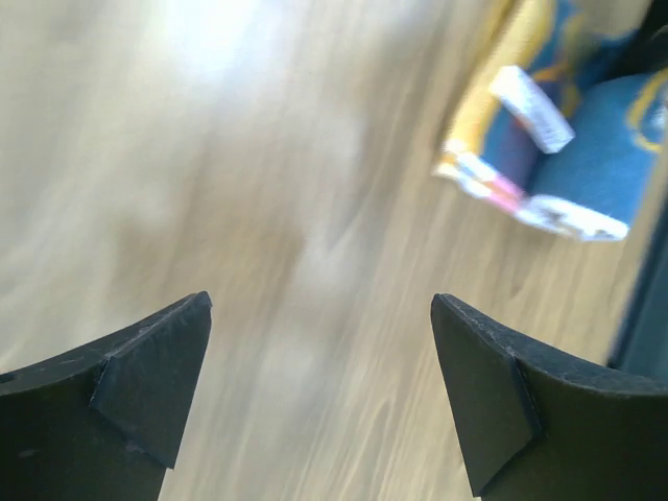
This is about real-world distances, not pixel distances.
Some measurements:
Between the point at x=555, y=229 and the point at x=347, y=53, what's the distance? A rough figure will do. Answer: ~17 centimetres
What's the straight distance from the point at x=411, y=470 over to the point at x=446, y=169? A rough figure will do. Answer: ~20 centimetres
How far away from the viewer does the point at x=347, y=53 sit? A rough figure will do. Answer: ~22 centimetres
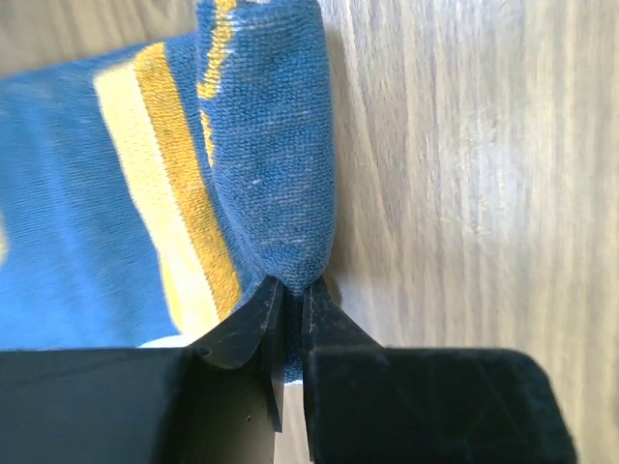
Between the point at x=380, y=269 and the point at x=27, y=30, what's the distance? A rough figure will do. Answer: ~17 centimetres
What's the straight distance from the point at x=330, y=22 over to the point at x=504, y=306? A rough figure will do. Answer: ~13 centimetres
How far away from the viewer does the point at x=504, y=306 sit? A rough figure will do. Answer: ~16 centimetres
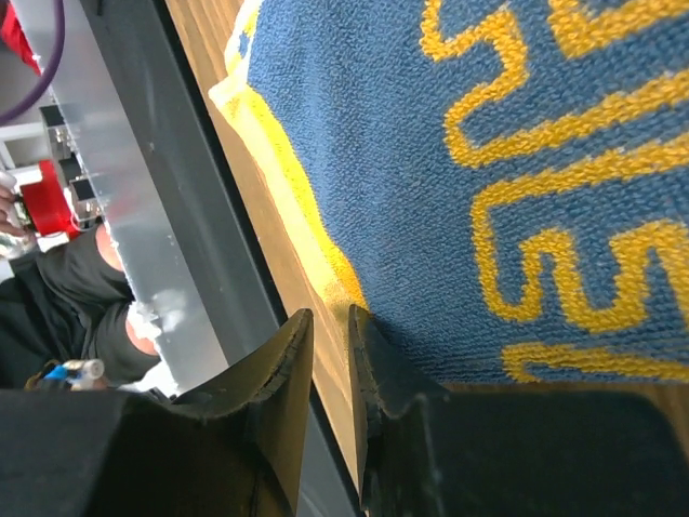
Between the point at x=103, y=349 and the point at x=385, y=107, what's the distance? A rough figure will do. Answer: ~102 centimetres
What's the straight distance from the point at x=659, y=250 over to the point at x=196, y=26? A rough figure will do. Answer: ~19 centimetres
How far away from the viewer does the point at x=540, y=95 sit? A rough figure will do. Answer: ~7 centimetres
